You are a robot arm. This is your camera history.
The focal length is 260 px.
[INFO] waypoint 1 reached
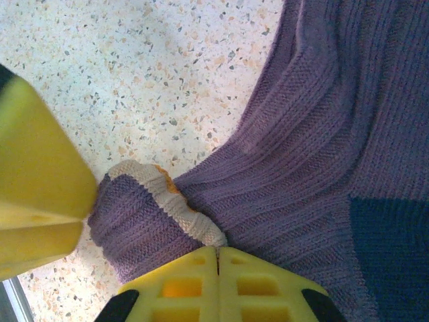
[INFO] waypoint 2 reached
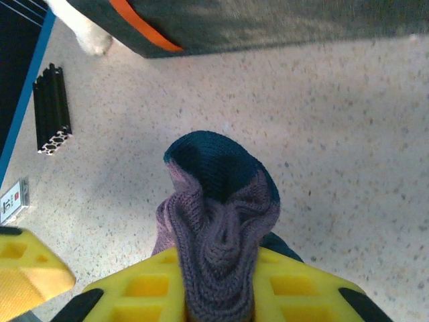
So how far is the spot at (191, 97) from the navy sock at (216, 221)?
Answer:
22.9 cm.
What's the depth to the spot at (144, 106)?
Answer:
32.5 cm.
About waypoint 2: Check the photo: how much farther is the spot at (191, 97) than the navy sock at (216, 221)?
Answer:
20.9 cm.
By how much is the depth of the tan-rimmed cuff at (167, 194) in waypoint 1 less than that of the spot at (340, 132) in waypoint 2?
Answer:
10.8 cm.
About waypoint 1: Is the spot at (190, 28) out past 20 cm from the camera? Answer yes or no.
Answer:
No.
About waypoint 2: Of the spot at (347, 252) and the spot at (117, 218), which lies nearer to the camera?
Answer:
The spot at (347, 252).
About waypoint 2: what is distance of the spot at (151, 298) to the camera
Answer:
6.1 cm.
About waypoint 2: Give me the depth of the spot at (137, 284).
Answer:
7.2 cm.
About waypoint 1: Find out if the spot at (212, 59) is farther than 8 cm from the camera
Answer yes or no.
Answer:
Yes.
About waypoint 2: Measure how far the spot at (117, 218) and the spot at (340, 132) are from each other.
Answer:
25.4 cm.
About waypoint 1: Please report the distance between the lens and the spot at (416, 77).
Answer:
8.3 cm.
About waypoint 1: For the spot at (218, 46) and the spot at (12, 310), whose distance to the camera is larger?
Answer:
The spot at (12, 310).
